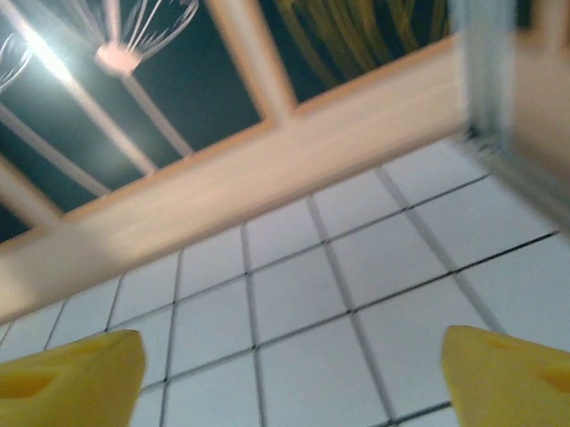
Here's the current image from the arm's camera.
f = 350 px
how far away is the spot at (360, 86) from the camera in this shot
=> ~17.2 inches
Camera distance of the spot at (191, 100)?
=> ~16.4 inches
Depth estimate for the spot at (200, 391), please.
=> ~13.0 inches
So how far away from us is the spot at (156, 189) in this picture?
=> ~18.7 inches
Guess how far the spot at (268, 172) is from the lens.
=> ~19.1 inches
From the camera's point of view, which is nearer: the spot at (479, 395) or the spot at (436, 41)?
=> The spot at (479, 395)
